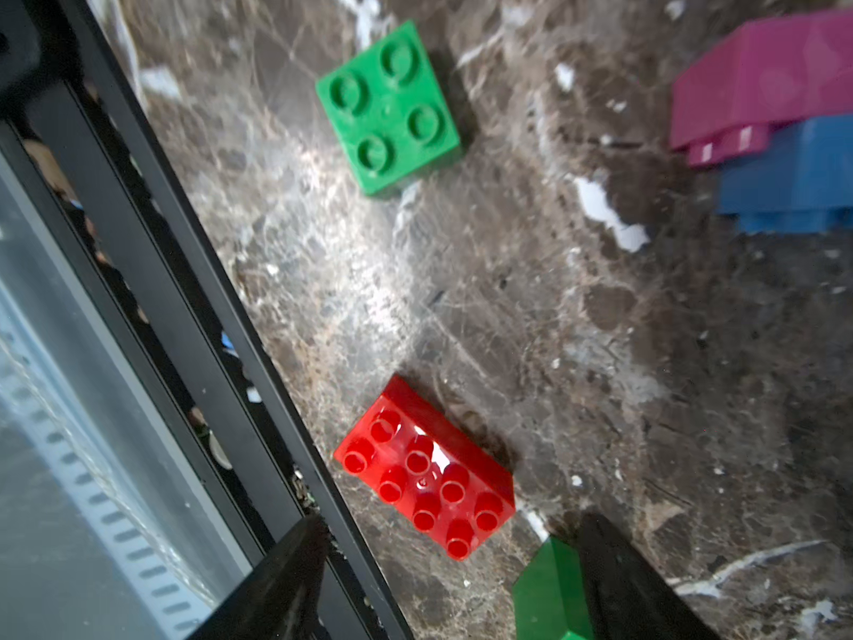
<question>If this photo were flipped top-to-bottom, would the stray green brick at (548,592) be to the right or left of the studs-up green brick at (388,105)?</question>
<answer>right</answer>
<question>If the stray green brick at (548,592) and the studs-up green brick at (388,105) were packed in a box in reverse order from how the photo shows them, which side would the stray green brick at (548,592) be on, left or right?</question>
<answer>left</answer>
